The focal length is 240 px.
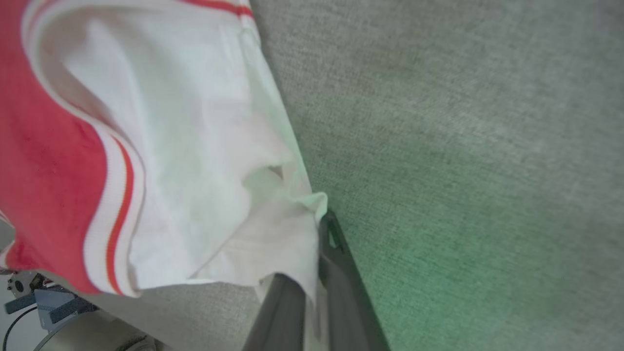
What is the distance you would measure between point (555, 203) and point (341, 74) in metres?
0.09

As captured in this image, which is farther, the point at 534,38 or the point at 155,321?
the point at 155,321

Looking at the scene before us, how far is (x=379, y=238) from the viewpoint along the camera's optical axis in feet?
0.31

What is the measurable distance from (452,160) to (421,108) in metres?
0.02

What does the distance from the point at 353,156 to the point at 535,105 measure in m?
0.06

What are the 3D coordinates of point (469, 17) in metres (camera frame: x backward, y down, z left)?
(-0.078, -0.053, -0.053)

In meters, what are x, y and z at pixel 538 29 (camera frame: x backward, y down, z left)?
(-0.075, -0.048, -0.075)

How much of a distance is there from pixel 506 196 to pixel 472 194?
0.01 m

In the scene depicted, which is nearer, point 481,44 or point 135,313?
point 481,44

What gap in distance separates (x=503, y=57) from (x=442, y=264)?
7.7 cm

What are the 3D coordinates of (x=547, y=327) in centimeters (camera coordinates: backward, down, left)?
(-8.9, 5.9, -9.2)

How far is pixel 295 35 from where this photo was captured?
0.09 meters

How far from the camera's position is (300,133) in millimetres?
94

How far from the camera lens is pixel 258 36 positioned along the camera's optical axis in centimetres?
8.8

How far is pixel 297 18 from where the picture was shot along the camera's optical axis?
0.286 ft

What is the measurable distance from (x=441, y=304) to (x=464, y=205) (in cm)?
4.2

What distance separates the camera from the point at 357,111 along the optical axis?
8.9 centimetres

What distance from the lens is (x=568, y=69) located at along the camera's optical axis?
75 millimetres

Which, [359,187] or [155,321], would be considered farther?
[155,321]

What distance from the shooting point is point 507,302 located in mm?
91

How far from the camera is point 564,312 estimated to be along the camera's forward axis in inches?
3.43
